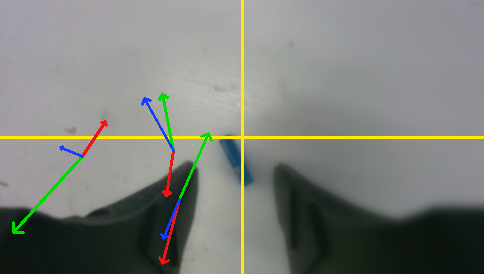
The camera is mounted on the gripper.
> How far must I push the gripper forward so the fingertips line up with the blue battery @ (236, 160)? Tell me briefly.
3.1 cm in the pointing direction.
